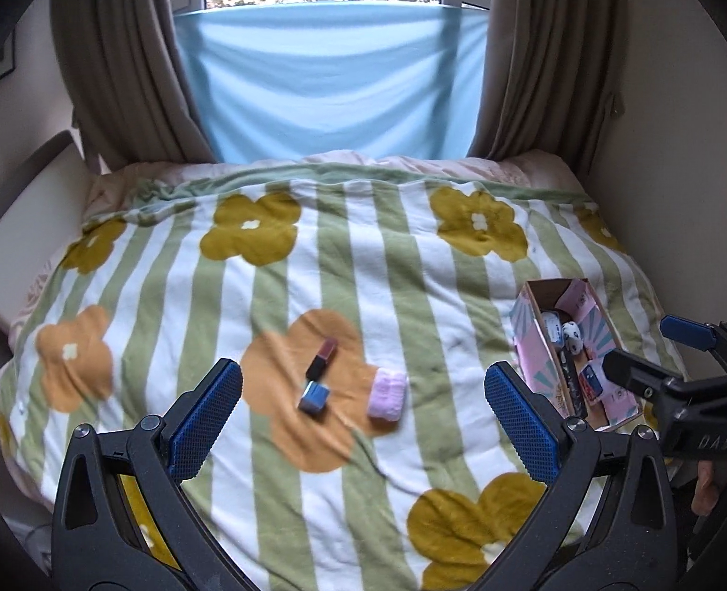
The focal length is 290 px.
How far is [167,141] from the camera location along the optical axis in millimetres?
732

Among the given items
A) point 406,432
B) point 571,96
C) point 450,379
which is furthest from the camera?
point 571,96

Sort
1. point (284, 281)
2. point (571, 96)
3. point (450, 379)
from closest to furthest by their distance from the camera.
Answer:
point (450, 379) → point (284, 281) → point (571, 96)

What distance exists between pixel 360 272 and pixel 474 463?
1.383ft

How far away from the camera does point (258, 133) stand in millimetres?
940

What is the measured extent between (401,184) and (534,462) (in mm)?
765

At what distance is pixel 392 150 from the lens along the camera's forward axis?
107.3cm

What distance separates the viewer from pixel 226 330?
50.5 centimetres

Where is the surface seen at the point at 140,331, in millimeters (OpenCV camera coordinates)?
(-464, 82, 467)

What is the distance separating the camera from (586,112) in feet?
2.30

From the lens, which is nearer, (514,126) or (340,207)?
(340,207)

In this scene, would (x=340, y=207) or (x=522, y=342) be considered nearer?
(x=522, y=342)

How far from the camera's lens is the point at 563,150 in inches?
34.48

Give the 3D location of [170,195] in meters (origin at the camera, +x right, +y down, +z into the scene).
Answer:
(-0.616, -0.311, 0.732)

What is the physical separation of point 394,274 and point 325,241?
0.539 ft

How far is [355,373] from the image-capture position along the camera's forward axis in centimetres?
48.1

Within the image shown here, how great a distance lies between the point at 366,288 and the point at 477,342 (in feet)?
0.80

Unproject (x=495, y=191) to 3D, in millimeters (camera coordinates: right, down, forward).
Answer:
(396, -308, 762)

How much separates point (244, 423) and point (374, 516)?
0.25m

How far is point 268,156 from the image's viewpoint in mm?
1025

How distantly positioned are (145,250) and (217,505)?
645mm

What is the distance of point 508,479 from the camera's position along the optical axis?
1.116ft

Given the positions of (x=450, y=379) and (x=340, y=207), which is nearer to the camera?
(x=450, y=379)
